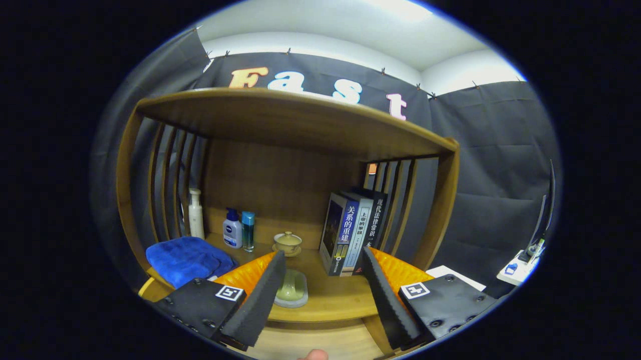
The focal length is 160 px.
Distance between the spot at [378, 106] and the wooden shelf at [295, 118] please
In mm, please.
About 970 millimeters
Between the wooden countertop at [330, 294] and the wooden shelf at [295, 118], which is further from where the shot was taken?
The wooden countertop
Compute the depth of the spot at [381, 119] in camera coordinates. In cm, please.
About 18.0 centimeters
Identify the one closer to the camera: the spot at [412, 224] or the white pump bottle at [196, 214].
The white pump bottle at [196, 214]
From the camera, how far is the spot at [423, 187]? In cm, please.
About 101.8 centimeters
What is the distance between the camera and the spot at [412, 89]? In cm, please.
About 101.9 centimeters
